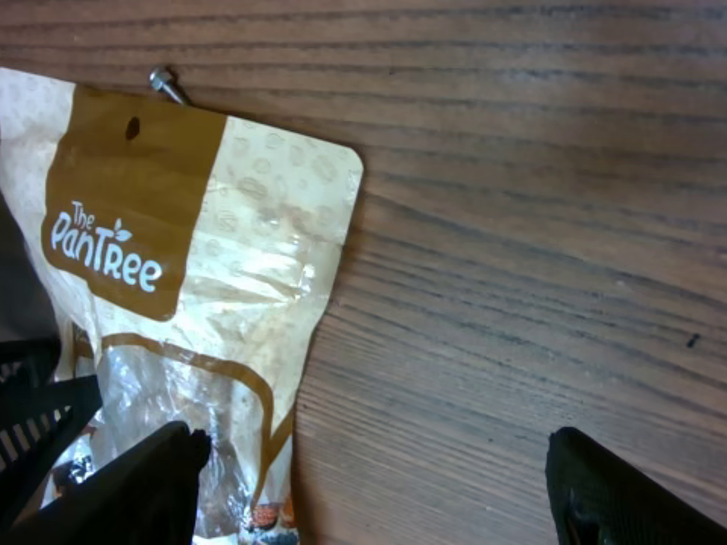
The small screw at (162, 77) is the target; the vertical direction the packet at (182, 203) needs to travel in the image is up.
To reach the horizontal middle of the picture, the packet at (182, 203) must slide right.
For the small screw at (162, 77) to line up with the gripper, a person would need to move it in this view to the right.
